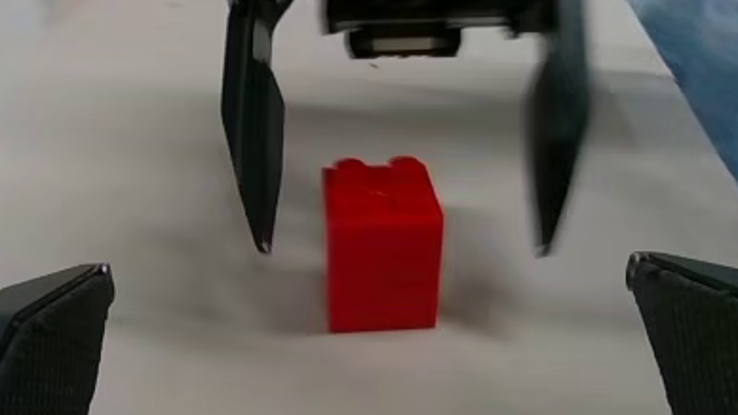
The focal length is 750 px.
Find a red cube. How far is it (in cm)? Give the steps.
Location: (383, 248)
Edge pixels: (381, 164), (388, 330)
Apparent size = sqrt((388 - 381)^2 + (330 - 164)^2) = 166 px
Actual size: about 4.6 cm
Distance = focal length * actual size / apparent size = 750 * 4.6 / 166 = 20.8 cm
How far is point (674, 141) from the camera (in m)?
0.307
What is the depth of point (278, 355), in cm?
20.6
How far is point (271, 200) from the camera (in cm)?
22.3
